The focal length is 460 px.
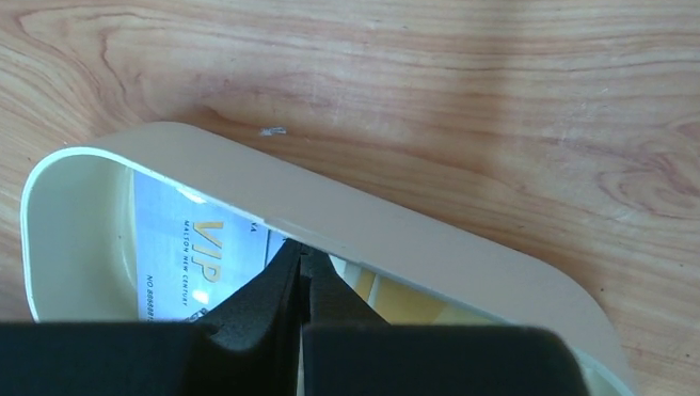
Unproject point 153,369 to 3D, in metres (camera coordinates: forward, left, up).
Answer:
(0.031, 0.014, -0.012)

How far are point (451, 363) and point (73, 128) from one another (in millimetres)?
192

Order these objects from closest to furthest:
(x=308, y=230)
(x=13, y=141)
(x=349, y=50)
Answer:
1. (x=308, y=230)
2. (x=349, y=50)
3. (x=13, y=141)

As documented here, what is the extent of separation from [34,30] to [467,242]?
0.175 meters

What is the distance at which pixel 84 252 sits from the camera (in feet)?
0.554

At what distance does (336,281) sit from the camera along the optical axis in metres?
0.102

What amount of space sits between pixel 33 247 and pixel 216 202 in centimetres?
8.0

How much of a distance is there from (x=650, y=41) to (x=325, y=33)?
0.084 metres

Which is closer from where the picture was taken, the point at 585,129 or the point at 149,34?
the point at 585,129

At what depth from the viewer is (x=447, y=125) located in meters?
0.136

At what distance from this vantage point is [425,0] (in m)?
0.125

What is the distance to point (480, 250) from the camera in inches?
5.10

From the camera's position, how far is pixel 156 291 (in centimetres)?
18.0

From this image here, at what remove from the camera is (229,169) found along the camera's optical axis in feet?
0.425

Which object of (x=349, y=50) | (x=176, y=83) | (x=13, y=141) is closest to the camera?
(x=349, y=50)

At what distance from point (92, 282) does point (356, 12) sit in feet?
0.469

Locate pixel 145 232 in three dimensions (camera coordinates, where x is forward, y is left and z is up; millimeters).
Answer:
(169, 77, -13)

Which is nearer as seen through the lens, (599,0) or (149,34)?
(599,0)

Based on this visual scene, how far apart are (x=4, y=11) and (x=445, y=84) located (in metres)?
0.169

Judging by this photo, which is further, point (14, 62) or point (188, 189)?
point (14, 62)

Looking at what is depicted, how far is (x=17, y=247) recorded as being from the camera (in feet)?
0.714

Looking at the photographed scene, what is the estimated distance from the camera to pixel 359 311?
0.086 m

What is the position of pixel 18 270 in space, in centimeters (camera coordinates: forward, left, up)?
(22.4, 16.9, -3.7)
